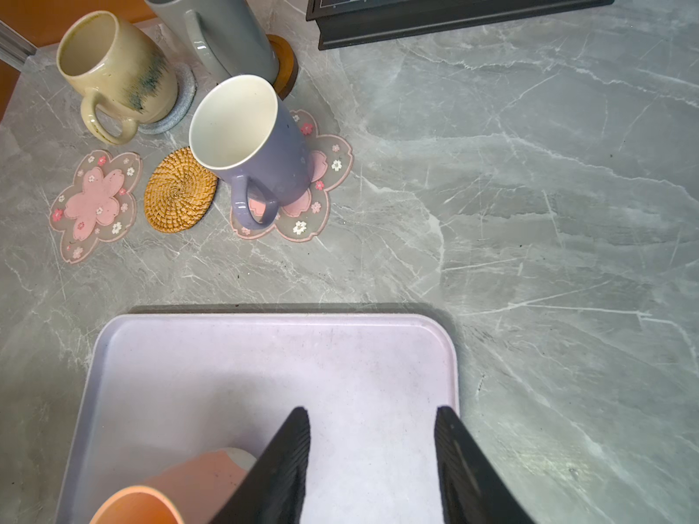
The flower coaster at x=94, y=208 stays where it is. Does the lavender mug at x=246, y=137 need to be moved left or right to reach it?
Left
Looking at the picture, would you say the rounded beige mug at x=112, y=62 is left or right of the lavender mug at x=246, y=137?
Left
Relative to the flower coaster at x=94, y=208, which way is the tall mug at x=216, y=26 in the photo: right or left?
Right
To move the lavender mug at x=246, y=137 onto the spot where the grey spiral coaster at x=161, y=126 is, which way and how far in camera left/right, up/down and forward/back?
Left: 15.5 cm, up: 4.9 cm and forward: 9.4 cm
To land on the rounded beige mug at x=112, y=62, should the flower coaster at x=94, y=208 move up or down on screen?
Up
